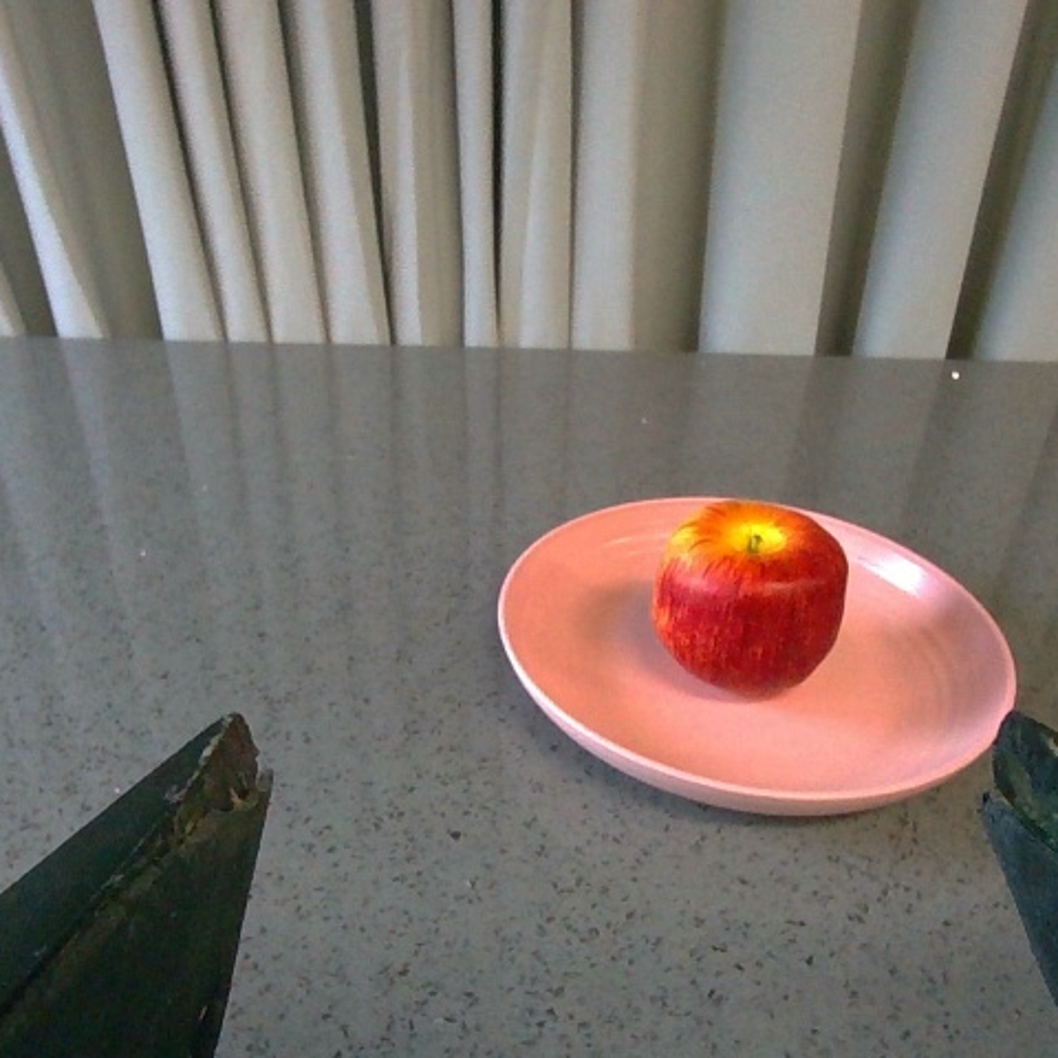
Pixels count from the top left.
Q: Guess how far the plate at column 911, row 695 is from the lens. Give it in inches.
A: Maybe 13.1 in.
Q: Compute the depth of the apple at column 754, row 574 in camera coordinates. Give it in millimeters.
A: Depth: 304 mm.
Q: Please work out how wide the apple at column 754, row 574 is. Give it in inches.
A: 2.6 in wide.
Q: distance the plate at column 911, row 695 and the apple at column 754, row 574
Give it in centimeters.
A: It comes to 8.8 cm.
